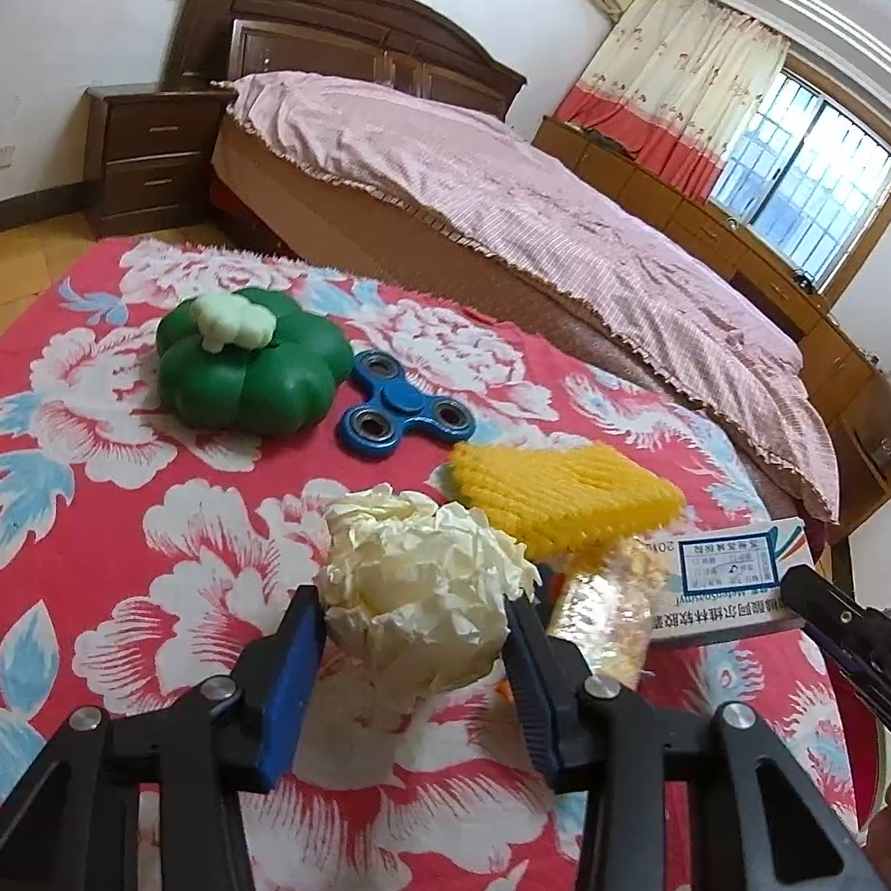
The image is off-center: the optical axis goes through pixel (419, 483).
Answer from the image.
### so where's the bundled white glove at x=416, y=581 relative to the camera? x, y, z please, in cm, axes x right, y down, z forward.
(0.0, 2.3, 10.3)

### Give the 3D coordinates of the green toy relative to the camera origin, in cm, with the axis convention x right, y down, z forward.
(-5.5, -3.7, 18.1)

